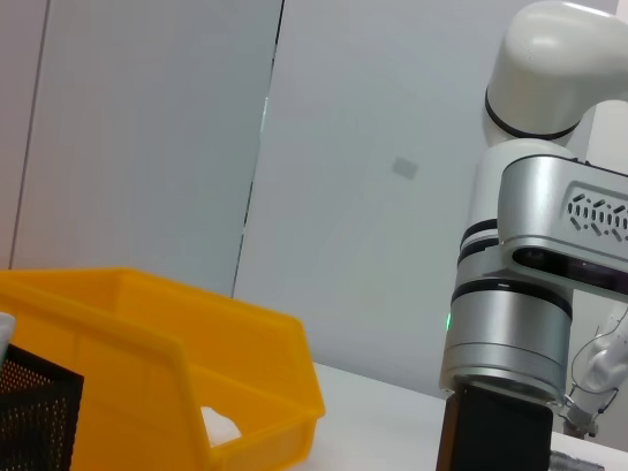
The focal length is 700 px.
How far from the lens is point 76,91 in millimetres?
596

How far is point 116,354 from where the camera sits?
0.442 meters

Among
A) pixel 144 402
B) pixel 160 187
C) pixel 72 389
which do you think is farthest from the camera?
pixel 160 187

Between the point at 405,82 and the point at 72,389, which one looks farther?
the point at 405,82

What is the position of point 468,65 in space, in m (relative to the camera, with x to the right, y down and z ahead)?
(0.187, -0.207, 0.859)

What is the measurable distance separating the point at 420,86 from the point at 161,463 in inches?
23.55

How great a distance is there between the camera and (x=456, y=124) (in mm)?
865

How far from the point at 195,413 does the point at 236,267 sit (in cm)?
55.1

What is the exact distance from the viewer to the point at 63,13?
0.567 metres

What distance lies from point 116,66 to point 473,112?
432 millimetres

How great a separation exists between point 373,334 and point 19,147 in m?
0.508

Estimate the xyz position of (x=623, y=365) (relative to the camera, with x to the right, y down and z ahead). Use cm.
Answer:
(80.9, 34.1, 185.9)

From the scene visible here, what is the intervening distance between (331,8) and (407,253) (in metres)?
0.329

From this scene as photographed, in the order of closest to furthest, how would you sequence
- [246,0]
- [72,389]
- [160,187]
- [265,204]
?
[72,389] → [160,187] → [246,0] → [265,204]

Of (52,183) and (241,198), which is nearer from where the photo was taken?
(52,183)

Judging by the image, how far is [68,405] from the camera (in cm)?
34.2

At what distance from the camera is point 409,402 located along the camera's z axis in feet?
2.630

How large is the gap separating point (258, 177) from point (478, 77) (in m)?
0.308

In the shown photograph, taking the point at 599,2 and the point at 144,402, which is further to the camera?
the point at 599,2

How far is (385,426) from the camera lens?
0.705 metres

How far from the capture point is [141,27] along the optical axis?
0.659 metres

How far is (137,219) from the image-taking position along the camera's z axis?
713 mm

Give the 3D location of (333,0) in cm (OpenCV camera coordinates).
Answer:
(2.5, -30.1, 90.3)
